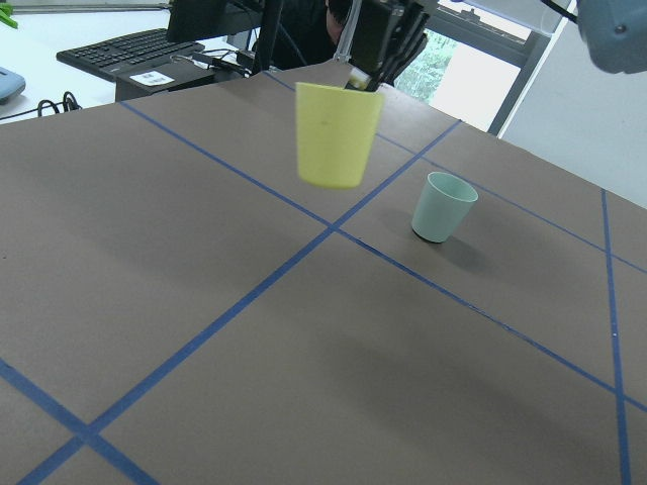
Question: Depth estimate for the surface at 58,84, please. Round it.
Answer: 0.80 m

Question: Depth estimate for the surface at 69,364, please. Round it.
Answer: 0.34 m

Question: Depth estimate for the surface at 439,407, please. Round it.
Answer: 0.42 m

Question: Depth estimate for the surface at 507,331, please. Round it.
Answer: 0.53 m

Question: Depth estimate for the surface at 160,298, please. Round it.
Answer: 0.41 m

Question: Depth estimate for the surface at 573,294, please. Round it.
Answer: 0.63 m

